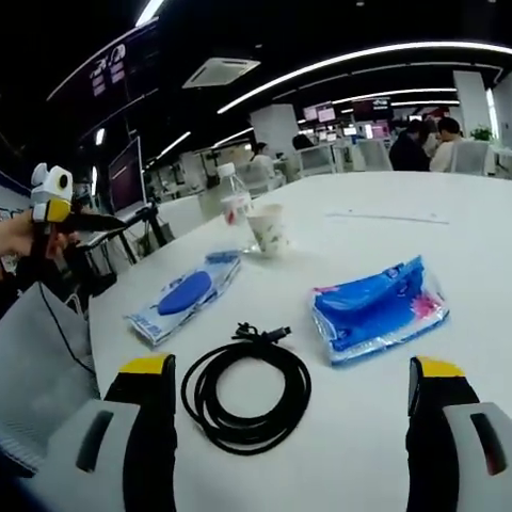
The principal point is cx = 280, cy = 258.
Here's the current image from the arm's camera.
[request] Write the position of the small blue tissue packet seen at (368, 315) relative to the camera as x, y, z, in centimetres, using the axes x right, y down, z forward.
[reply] (7.7, 5.4, 20.5)
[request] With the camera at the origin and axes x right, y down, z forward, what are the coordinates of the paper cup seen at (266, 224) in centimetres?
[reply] (-3.7, -5.7, 35.7)
